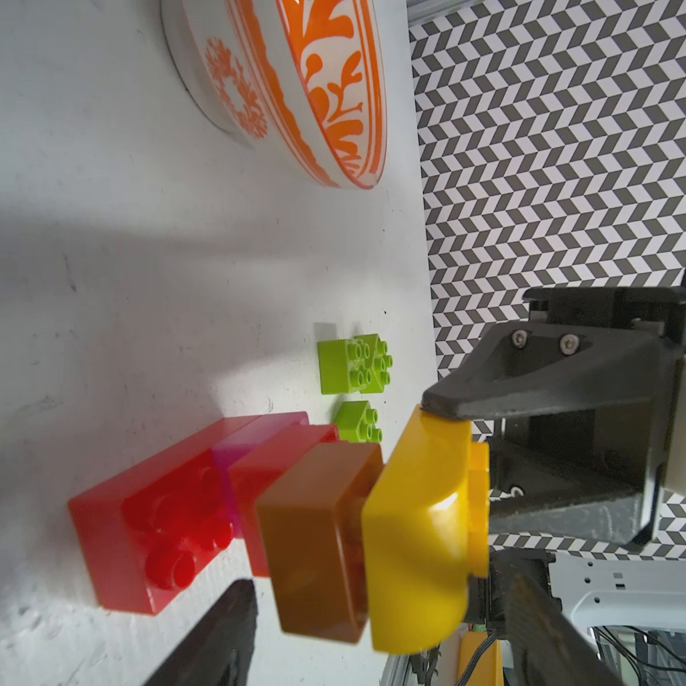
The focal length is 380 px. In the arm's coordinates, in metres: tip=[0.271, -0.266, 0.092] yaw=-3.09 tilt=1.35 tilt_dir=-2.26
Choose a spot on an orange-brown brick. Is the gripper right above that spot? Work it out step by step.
Orange-brown brick: at (315, 533)
Spot straight below the gripper: (201, 576)
Gap right in the image ~ -0.021 m, ignoring height (the point only appears right of the landing spot because of the viewpoint)
Gap up in the image ~ 0.012 m
Image right, in the arm's axes = (cos(yaw), sin(yaw)) = (cos(-3.09), sin(-3.09)) = (-0.999, -0.052)
Image up, in the arm's axes = (-sin(yaw), cos(yaw)) = (0.052, -0.999)
Move = gap right * image right + gap up * image up = -0.021 * (-0.999, -0.052) + 0.012 * (0.052, -0.999) = (0.022, -0.011) m
Goal = tip + move = (0.271, -0.266) + (0.022, -0.011) = (0.293, -0.277) m
Length of the move = sqrt(0.022**2 + (-0.011)**2) = 0.025 m
Lined up (within 0.02 m)? 0.025 >= 0.02, so no
